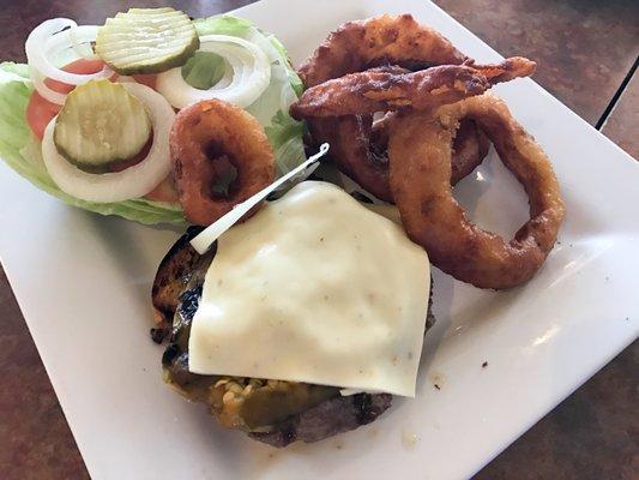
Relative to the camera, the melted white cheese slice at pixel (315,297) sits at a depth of 0.381m.
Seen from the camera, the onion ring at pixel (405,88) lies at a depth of 0.425m.
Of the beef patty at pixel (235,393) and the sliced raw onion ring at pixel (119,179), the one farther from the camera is the sliced raw onion ring.
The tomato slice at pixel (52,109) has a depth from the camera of 0.446m.
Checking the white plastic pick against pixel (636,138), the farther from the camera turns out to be pixel (636,138).
